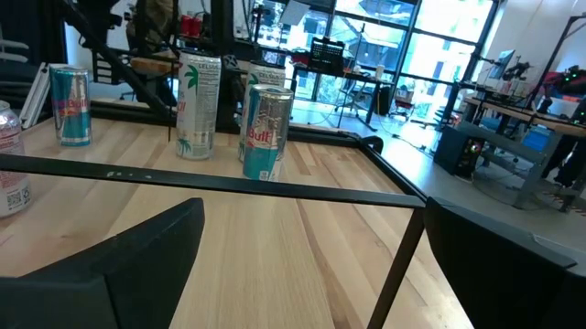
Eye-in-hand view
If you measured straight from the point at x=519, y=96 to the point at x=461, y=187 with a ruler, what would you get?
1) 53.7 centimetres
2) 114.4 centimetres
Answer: 2
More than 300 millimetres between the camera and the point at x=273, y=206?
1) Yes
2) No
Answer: 1
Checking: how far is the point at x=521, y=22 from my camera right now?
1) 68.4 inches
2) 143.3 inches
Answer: 2
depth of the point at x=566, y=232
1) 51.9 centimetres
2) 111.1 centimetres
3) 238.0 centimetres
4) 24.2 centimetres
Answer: 3
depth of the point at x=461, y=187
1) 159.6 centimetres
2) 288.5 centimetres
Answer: 2
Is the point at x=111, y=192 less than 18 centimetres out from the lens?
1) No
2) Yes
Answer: 1
